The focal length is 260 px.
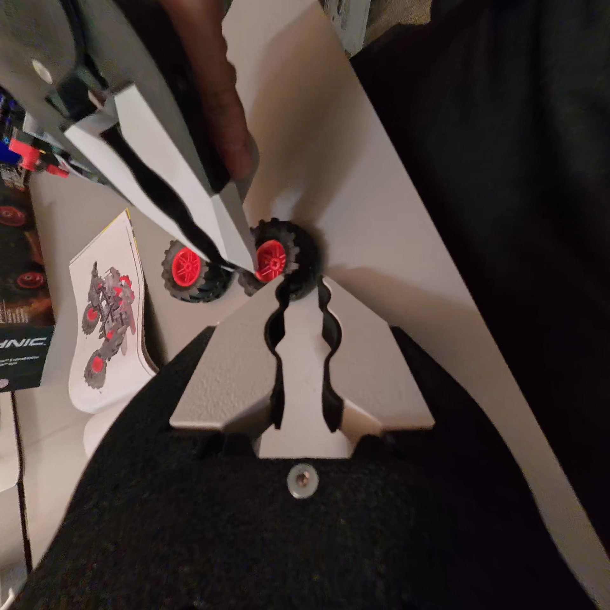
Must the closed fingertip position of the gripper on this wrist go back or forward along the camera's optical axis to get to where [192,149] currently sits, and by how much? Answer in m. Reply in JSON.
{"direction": "back", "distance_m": 0.058}

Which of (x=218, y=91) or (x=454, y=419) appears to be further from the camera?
(x=218, y=91)

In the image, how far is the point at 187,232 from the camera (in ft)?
0.48

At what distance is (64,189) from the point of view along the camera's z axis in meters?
0.34

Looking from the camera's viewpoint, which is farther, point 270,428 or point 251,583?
point 270,428

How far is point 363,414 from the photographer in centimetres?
6.6

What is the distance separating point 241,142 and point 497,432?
0.14 meters

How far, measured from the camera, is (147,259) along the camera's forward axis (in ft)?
0.84

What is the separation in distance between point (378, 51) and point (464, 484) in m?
0.24

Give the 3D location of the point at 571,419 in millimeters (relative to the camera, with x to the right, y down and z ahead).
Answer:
(126, 54, 121)

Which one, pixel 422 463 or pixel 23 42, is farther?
pixel 23 42

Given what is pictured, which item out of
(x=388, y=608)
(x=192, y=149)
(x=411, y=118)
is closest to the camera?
(x=388, y=608)

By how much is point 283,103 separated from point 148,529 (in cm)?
24.4

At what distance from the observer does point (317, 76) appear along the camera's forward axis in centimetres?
18.3

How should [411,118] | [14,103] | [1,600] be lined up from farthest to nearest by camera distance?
[1,600] > [14,103] > [411,118]

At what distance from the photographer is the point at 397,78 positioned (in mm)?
161

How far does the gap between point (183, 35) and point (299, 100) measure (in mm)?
121

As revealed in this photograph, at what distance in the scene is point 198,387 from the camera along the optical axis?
0.07 metres

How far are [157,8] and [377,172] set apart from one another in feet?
0.41

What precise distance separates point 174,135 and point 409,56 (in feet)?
0.53

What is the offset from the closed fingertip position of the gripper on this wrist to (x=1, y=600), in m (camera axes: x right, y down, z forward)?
(-0.431, 0.434, 0.211)

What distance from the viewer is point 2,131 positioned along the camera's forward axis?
235 mm

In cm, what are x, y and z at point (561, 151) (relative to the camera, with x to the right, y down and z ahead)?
(12.3, -7.4, 12.3)

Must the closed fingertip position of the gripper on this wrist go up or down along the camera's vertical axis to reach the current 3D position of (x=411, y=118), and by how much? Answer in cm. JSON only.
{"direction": "up", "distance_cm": 10.0}

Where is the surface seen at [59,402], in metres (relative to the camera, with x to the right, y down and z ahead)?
(-0.307, 0.121, 0.320)

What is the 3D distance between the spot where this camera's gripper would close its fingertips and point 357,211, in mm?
60

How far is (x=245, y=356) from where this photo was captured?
8.3cm
